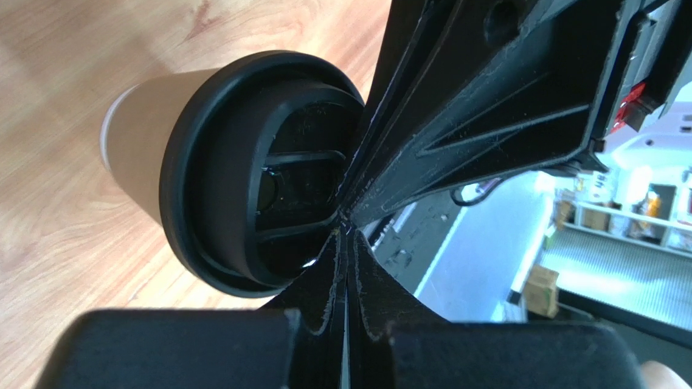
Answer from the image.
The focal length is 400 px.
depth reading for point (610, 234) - 387.6 centimeters.
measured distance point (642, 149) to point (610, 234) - 426.1 centimeters.
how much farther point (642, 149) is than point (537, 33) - 25.6 centimeters.
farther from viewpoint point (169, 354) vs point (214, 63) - Point (214, 63).
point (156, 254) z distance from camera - 21.1 centimeters.
